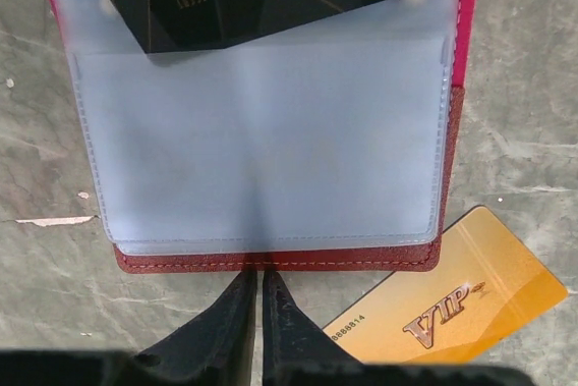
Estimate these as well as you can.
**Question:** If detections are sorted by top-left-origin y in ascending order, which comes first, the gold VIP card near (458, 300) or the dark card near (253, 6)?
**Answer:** the dark card

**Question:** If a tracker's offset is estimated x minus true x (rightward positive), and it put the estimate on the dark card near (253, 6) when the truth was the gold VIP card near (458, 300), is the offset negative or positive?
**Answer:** negative

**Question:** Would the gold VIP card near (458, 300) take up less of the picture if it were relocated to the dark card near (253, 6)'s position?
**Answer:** no

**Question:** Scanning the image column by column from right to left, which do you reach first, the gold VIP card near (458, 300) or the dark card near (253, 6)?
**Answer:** the gold VIP card

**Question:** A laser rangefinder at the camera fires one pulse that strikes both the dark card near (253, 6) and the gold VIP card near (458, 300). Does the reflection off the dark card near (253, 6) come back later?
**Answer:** no

